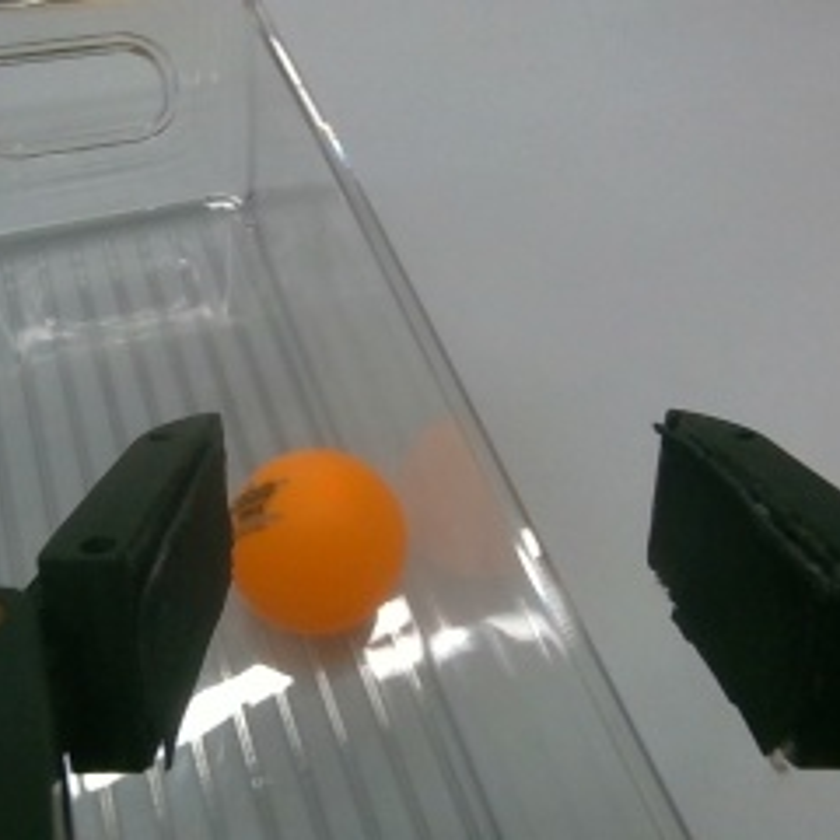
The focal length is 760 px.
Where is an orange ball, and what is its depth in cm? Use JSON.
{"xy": [316, 537], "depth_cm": 15.8}
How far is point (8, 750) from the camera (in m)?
0.051
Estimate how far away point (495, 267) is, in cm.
25.2
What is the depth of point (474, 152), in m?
0.279
